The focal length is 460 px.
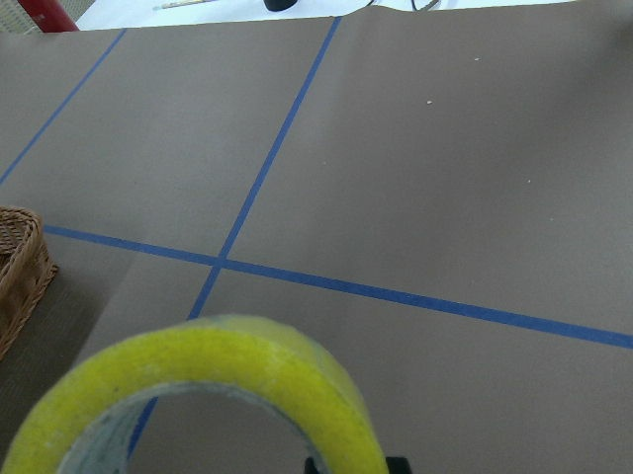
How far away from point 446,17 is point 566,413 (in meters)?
0.471

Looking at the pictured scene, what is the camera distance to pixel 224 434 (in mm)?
356

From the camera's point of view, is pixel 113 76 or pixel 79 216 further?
pixel 113 76

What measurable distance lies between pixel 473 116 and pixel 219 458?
0.392 meters

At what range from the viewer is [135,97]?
66.2cm

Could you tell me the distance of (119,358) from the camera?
0.394 feet

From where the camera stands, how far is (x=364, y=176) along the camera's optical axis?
46.1 cm

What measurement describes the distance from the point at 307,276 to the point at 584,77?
1.113ft

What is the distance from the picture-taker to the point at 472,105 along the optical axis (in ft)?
1.555

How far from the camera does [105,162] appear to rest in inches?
23.42

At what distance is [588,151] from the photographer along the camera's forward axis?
0.405 meters

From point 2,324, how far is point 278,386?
44.3 cm

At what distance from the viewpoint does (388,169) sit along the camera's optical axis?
458 millimetres

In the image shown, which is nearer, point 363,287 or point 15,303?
point 363,287

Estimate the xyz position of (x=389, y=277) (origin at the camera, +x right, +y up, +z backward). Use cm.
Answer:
(6.2, -3.7, -39.1)

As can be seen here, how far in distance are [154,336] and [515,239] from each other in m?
0.329

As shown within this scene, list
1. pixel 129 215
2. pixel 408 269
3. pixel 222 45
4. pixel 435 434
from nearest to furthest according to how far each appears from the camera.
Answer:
pixel 435 434, pixel 408 269, pixel 129 215, pixel 222 45

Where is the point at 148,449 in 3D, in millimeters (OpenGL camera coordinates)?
(-135, -172, -365)

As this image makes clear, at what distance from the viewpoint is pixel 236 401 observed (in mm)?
367

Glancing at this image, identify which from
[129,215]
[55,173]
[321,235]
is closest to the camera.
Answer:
[321,235]

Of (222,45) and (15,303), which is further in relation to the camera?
(222,45)

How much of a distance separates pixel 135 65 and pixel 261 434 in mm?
607

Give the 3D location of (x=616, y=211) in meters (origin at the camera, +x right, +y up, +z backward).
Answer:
(0.242, 0.019, -0.367)
